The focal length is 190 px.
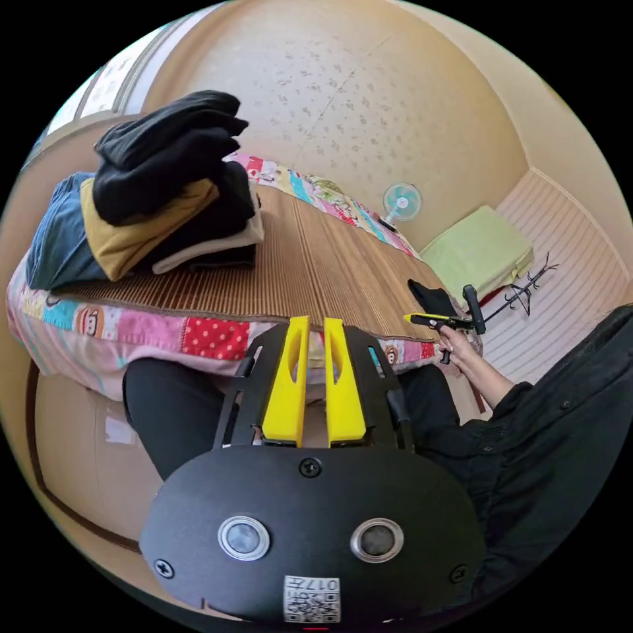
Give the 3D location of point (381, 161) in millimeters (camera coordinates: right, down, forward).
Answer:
(604, -1557, 1332)

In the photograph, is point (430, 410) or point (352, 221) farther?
point (352, 221)

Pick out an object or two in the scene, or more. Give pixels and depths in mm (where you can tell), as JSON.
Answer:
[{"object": "green cushion", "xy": [482, 254]}, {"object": "small fan", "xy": [401, 203], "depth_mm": 1455}, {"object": "patchwork quilt", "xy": [198, 330], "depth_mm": 287}]

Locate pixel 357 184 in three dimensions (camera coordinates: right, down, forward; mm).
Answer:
(387, -1377, 1532)

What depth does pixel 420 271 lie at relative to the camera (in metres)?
1.25

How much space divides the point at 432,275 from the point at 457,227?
1.42 metres

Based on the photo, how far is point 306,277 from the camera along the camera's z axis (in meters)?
0.52

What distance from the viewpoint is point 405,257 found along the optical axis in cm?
128.4

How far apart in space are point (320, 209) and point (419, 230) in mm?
1783

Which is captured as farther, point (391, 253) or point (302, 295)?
point (391, 253)

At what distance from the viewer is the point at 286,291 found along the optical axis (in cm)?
44.3

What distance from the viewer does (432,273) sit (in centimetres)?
141.9

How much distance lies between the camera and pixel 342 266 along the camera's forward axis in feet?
2.22

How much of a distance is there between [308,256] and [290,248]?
2.54 inches

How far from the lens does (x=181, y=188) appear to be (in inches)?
7.85

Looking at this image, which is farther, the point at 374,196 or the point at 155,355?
the point at 374,196

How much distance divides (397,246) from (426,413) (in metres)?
1.27

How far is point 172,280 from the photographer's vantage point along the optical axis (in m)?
0.32
